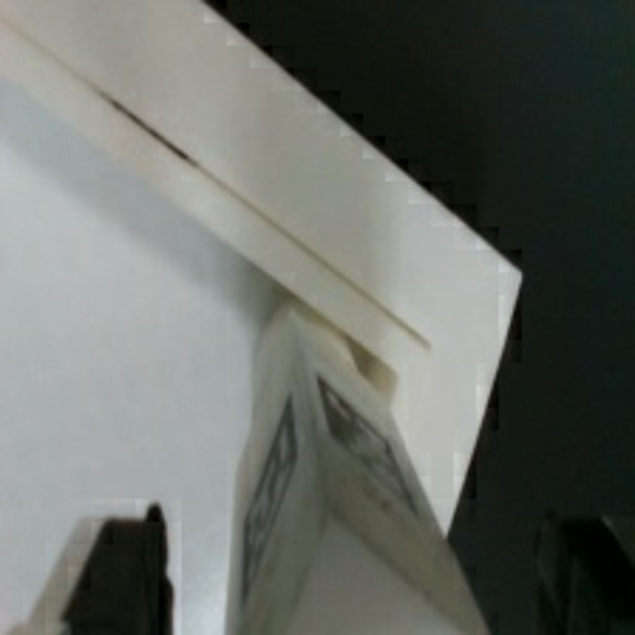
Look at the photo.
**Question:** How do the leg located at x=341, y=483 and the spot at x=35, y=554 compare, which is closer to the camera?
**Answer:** leg located at x=341, y=483

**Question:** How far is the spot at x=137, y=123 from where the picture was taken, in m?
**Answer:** 0.108

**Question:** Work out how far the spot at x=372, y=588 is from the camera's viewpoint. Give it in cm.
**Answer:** 6.1

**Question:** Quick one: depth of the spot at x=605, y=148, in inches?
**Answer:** 6.1

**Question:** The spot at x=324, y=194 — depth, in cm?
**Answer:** 11.6

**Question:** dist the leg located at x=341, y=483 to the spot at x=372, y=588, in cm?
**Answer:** 1.1

